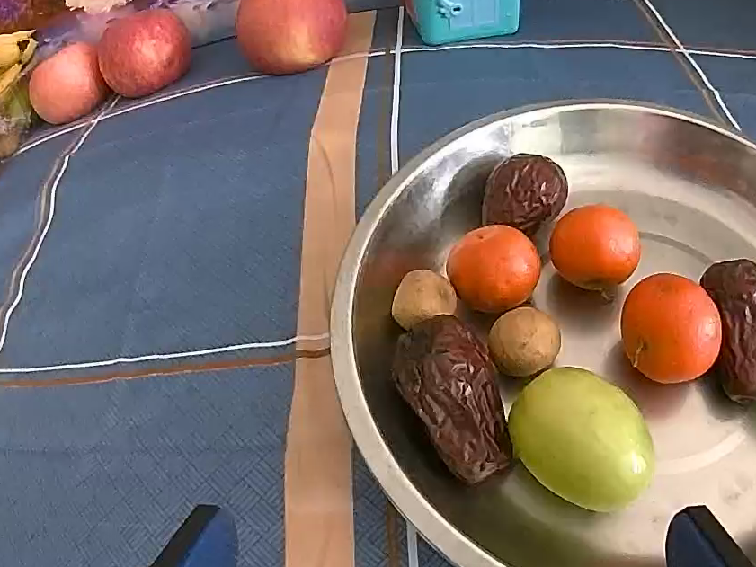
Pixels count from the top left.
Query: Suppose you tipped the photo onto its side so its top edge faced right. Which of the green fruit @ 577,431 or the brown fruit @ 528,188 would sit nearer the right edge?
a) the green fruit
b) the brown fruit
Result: b
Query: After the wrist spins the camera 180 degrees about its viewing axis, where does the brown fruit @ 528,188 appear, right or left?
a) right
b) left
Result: b
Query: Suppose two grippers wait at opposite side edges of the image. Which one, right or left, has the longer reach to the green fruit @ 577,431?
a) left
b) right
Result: a
